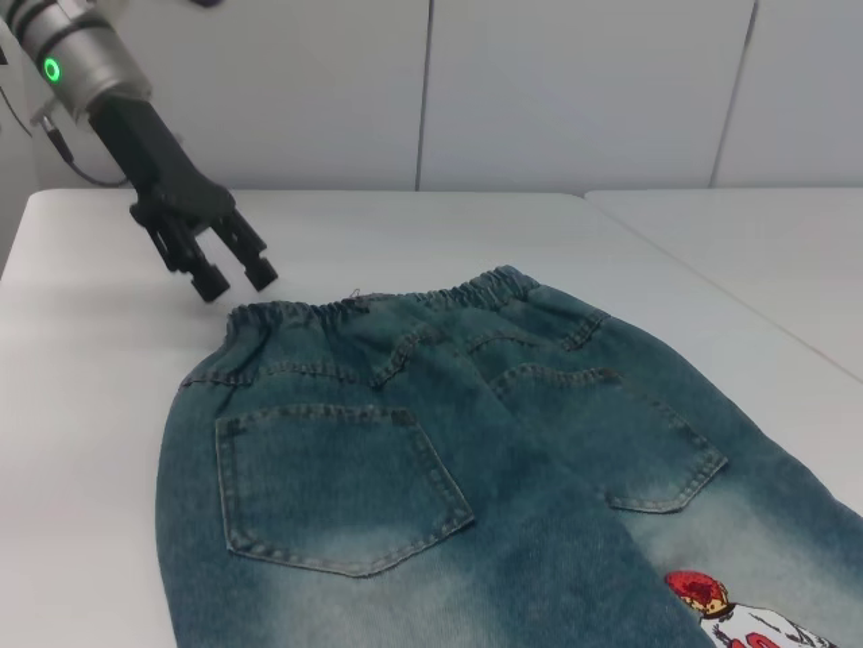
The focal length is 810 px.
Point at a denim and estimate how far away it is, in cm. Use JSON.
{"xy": [478, 465], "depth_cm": 45.7}
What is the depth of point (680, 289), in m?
0.745
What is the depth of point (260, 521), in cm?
40.3
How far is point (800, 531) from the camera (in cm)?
43.4
